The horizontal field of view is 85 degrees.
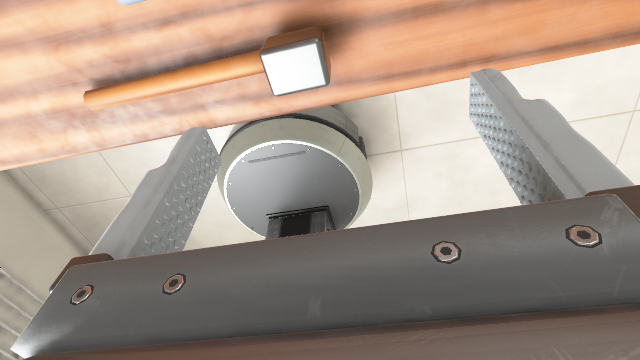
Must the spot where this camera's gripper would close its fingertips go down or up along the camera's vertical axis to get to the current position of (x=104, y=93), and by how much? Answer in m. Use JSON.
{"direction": "up", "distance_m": 0.081}

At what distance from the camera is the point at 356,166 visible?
3.718ft

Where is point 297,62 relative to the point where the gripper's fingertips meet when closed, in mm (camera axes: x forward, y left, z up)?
(202, 28, 93)

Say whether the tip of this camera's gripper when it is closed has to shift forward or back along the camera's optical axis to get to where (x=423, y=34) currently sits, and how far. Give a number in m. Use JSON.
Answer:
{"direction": "forward", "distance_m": 0.241}

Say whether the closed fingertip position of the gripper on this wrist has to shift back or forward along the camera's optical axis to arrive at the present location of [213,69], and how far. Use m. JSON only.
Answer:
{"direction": "forward", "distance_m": 0.254}

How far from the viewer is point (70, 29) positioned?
405 mm

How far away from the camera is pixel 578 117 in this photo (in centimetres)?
124.7

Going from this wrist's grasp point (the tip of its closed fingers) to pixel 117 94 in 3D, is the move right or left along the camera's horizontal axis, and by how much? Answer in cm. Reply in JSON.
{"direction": "left", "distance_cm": 25.2}

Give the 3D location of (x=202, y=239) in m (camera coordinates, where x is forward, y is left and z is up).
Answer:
(1.744, 0.585, -0.296)

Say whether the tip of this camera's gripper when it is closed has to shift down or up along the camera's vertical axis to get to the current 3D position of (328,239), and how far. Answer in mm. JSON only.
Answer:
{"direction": "down", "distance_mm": 37}

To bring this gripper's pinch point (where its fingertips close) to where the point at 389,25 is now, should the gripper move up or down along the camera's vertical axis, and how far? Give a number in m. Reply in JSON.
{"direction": "up", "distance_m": 0.146}

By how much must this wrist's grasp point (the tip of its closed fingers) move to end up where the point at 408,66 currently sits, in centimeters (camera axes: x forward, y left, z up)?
(26.5, -9.9, 10.9)

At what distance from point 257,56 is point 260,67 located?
0.48 inches

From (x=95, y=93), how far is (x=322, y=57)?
0.957ft

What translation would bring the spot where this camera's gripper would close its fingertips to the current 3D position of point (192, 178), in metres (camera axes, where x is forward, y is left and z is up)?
(-0.013, 0.056, -0.025)

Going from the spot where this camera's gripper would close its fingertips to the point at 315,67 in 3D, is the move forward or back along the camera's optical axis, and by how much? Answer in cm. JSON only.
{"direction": "forward", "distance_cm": 20.5}

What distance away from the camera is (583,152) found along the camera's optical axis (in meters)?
0.086

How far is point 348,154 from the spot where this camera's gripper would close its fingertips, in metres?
0.967

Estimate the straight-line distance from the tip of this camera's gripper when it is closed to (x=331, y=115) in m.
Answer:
1.020
